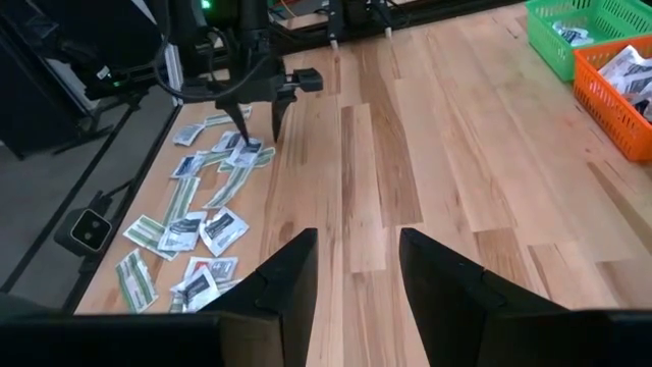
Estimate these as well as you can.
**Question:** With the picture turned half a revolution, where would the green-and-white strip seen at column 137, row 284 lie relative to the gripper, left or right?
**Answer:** right

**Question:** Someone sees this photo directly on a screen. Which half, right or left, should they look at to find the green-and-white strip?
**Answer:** left

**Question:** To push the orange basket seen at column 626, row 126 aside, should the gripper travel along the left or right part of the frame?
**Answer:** right

